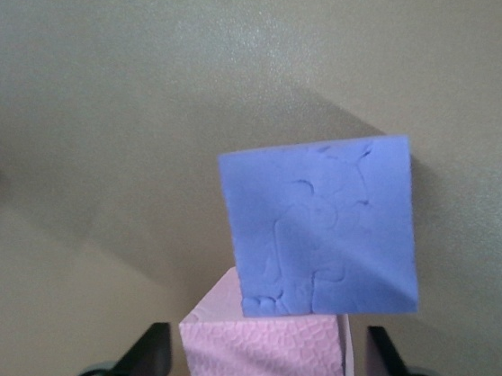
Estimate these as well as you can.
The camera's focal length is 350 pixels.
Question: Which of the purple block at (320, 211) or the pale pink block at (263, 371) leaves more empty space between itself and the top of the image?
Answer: the pale pink block

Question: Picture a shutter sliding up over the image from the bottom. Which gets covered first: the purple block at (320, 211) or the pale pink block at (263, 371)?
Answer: the pale pink block

